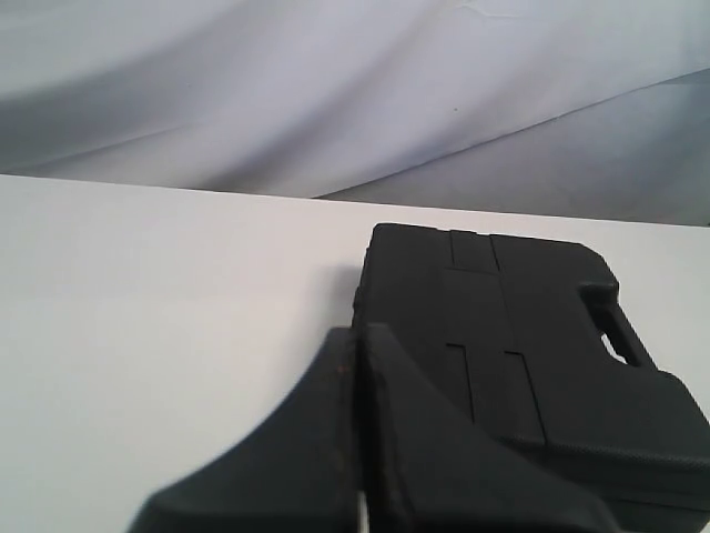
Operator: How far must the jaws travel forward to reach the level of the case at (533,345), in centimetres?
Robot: 22.0cm more.
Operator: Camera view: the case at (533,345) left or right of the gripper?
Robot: Right, as far as I can tell.
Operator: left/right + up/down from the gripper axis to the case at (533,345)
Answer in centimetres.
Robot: Move 11.9cm right and 12.3cm down.
